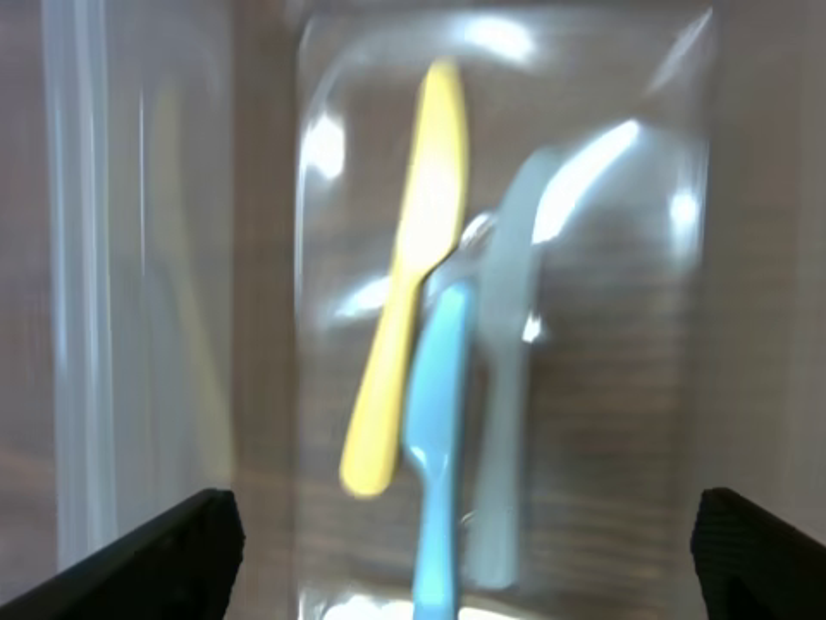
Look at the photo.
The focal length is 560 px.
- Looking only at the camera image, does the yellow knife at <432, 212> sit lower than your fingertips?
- No.
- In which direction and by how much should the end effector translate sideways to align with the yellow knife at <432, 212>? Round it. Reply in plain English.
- Measured sideways from the fingers, the position of the yellow knife at <432, 212> is 1 centimetre left.
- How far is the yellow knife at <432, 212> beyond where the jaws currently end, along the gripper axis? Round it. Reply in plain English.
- The gripper's remaining advance to be level with the yellow knife at <432, 212> is 14 centimetres.
